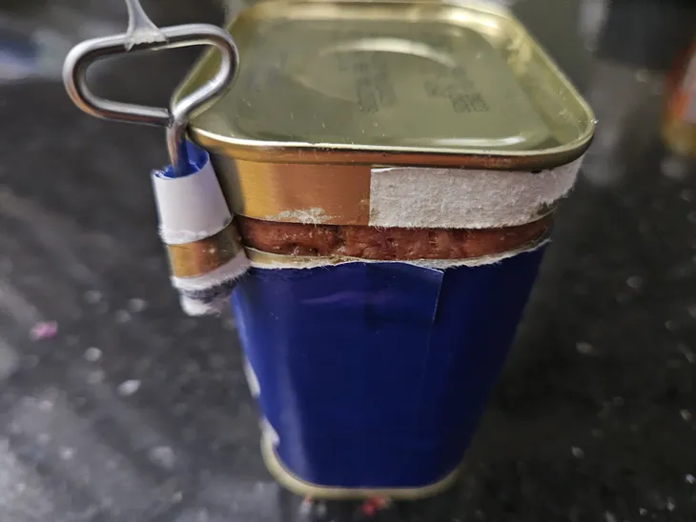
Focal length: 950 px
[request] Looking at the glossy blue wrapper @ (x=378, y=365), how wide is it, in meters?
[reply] Looks like 0.050 m.
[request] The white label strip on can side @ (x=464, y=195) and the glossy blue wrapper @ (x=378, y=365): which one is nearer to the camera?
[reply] The white label strip on can side is nearer the lens.
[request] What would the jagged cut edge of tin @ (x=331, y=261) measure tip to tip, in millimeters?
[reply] around 49 mm
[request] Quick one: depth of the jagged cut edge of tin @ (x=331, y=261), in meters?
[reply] Estimated at 0.157 m.
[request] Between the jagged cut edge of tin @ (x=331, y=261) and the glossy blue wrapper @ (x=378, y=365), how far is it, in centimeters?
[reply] It's about 2.7 cm.
